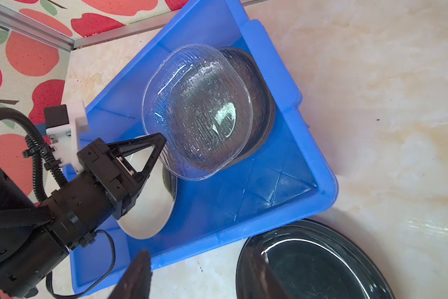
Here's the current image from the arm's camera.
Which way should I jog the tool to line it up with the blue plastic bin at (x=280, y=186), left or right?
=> right
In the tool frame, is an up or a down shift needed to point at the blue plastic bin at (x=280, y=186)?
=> down
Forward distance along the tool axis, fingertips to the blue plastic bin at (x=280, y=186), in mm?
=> 157
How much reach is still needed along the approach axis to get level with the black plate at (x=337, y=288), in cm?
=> 7.8
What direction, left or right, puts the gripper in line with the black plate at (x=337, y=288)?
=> right
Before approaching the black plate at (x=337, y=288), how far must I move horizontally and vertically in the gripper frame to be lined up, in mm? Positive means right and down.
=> [140, 150]
